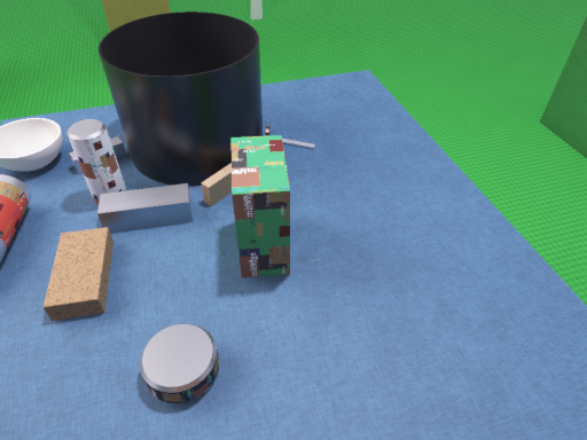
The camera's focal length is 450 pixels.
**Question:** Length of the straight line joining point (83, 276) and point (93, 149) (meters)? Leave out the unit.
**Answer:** 0.186

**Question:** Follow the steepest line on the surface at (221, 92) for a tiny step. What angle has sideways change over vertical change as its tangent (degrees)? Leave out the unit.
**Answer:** 0

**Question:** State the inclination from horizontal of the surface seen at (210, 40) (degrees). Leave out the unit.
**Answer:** 90

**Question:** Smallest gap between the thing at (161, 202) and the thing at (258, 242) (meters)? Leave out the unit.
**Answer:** 0.072

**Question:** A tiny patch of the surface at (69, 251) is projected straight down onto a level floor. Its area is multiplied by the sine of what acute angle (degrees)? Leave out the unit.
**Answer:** 90

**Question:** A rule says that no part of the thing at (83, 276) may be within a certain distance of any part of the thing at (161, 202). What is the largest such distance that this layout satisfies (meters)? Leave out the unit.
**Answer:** 0.019

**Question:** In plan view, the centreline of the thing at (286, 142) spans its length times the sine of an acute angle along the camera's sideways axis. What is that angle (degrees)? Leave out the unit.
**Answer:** 73

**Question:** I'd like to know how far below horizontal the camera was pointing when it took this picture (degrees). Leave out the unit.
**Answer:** 44

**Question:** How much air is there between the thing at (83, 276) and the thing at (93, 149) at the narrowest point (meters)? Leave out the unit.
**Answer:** 0.077

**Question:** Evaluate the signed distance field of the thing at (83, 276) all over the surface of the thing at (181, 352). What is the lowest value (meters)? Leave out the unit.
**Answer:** 0.095

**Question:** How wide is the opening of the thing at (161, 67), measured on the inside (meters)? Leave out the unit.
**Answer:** 0.243

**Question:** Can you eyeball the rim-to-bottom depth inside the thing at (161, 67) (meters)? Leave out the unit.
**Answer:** 0.192

